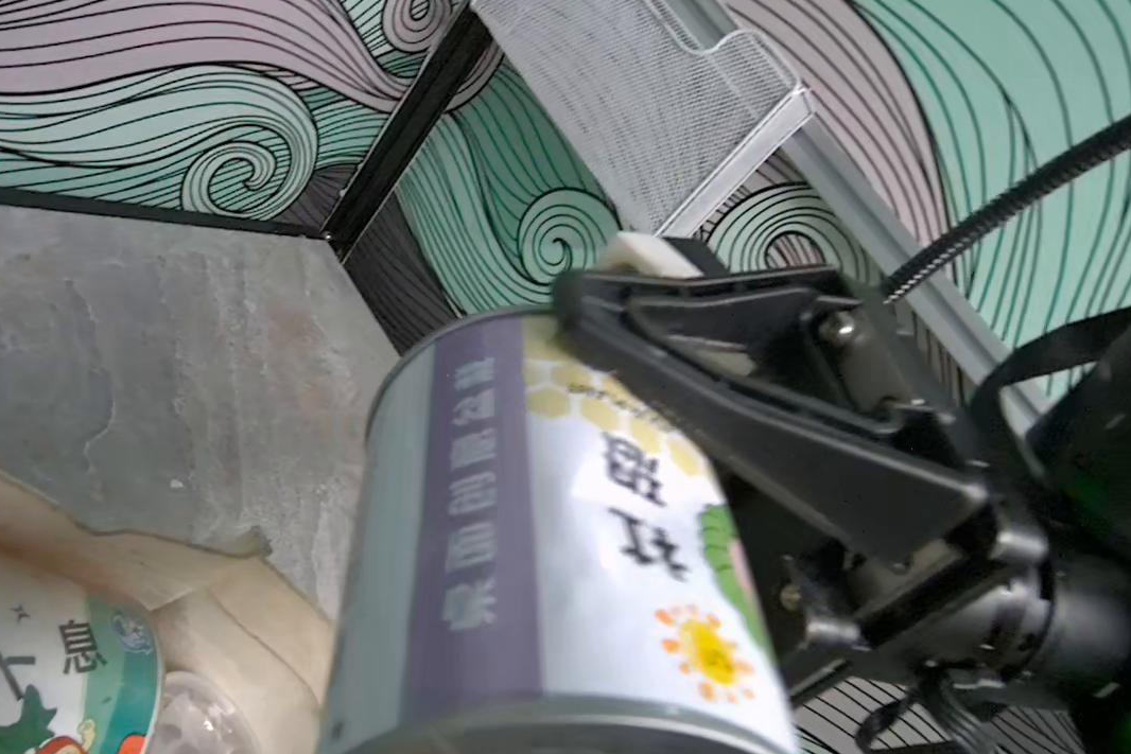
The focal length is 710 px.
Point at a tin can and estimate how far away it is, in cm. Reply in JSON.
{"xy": [614, 655], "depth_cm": 9.0}
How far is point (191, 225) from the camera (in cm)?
69.5
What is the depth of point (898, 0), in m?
0.531
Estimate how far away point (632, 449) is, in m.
0.118
